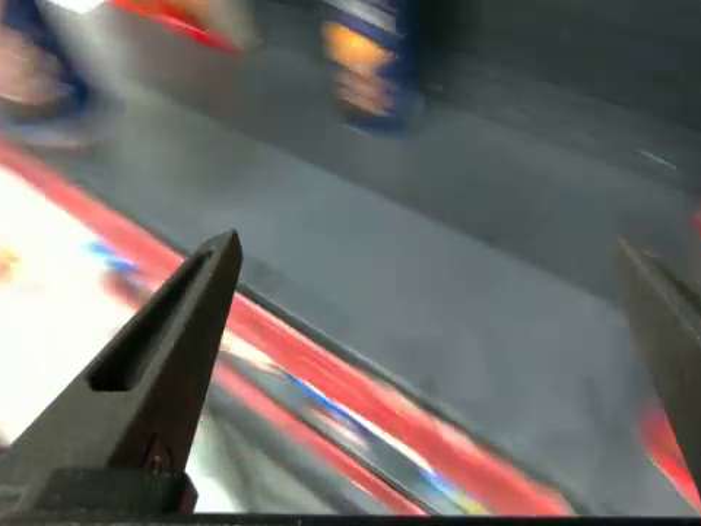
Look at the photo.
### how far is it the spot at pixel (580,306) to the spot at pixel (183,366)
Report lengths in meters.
Approx. 0.326 meters.

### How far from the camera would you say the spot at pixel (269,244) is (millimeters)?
Approx. 414 millimeters.

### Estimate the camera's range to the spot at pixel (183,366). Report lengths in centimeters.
Approx. 9.1 centimeters.

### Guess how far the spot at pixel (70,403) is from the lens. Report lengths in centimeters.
Approx. 7.7 centimeters.

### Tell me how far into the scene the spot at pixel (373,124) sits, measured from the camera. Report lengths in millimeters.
Approx. 474 millimeters.

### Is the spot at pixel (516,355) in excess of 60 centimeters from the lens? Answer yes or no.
No.

